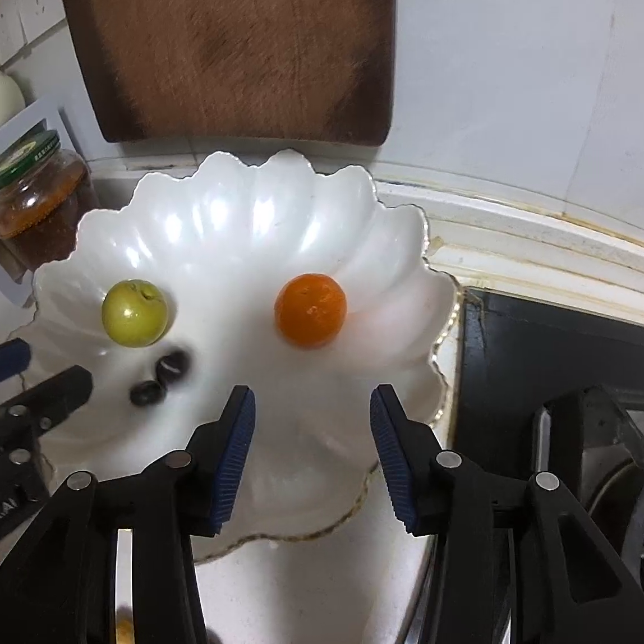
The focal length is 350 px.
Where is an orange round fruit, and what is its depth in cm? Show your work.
Location: (312, 306)
Edges: (310, 274), (310, 348)
Span in the image = 348 - 274 = 74 px
Real span: about 4.5 cm
Distance from the camera = focal length * real span / span in the image = 350 * 4.5 / 74 = 21.3 cm
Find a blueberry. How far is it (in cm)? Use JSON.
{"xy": [150, 391], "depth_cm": 19.9}
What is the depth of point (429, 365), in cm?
15.1
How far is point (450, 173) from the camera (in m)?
0.243
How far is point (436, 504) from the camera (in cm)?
6.6
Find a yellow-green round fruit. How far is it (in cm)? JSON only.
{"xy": [134, 308], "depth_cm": 19.8}
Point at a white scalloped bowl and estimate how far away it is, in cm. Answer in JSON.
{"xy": [221, 237], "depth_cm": 27.7}
